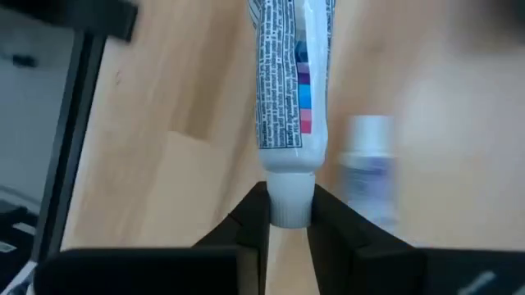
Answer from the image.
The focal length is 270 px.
Input: Scanning this photo from bottom to top, which do you reach first, the white mini tube or the white cap at (290,185)? Return JSON.
Output: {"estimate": "the white cap"}
Input: If a loop walks image rows from top to bottom, which of the white cap at (290,185) or the white mini tube does it hit last? Return JSON.
Output: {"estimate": "the white cap"}
